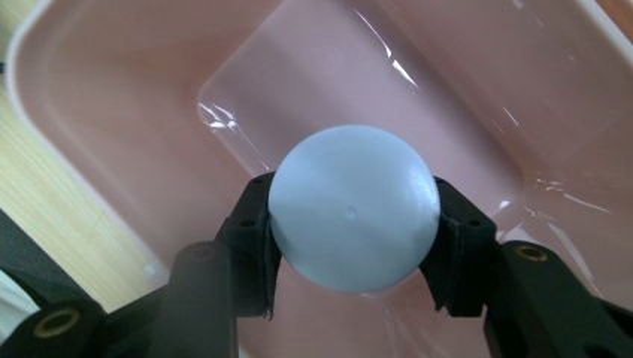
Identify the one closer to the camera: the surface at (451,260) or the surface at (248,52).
The surface at (451,260)
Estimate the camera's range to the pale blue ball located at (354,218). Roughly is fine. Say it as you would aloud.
Eight centimetres
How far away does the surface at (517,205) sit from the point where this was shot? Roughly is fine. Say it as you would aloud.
Twenty-two centimetres
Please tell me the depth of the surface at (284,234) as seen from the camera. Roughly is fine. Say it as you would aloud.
Eight centimetres
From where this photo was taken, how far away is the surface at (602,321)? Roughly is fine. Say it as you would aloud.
Five centimetres
